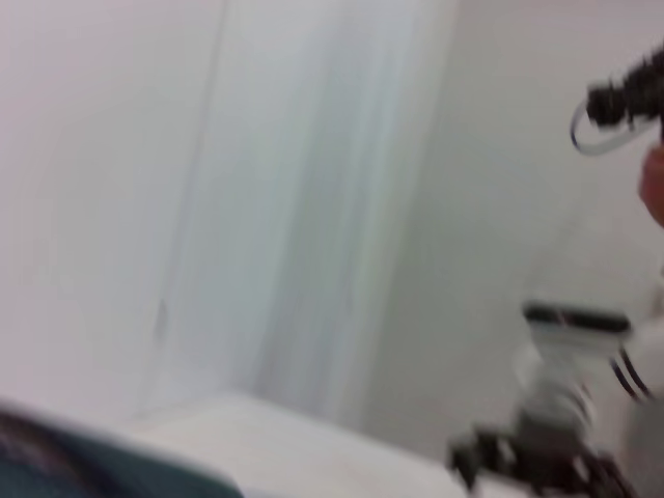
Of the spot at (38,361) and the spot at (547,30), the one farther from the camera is the spot at (547,30).
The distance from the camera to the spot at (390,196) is 161 cm.
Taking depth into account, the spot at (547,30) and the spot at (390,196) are 63 cm apart.
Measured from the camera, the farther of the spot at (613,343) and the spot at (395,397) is the spot at (395,397).
